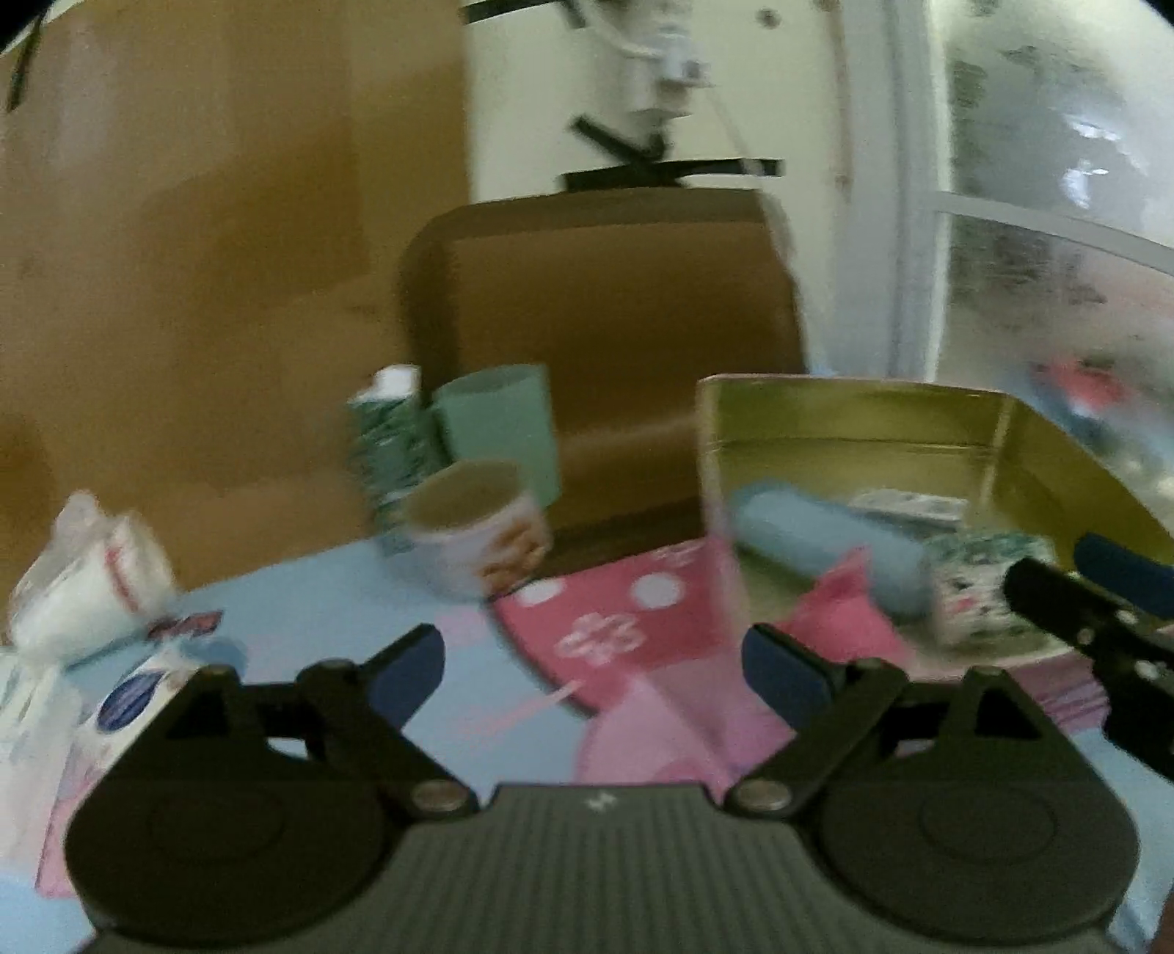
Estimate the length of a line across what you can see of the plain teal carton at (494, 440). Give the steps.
Actual span ≈ 7.8 cm
Edge pixels: (448, 447), (554, 432)
Span in pixels = √((554 - 448)² + (447 - 432)²) = 107 px
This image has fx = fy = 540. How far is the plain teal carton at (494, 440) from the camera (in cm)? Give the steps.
Distance from the camera = focal length · actual span / span in pixels = 540 · 7.8 / 107 = 39.4 cm
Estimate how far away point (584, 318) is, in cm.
41.7
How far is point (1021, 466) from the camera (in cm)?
36.7
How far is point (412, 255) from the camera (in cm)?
36.2
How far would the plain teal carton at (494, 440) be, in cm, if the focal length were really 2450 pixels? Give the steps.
Distance from the camera = focal length · actual span / span in pixels = 2450 · 7.8 / 107 = 178.6 cm
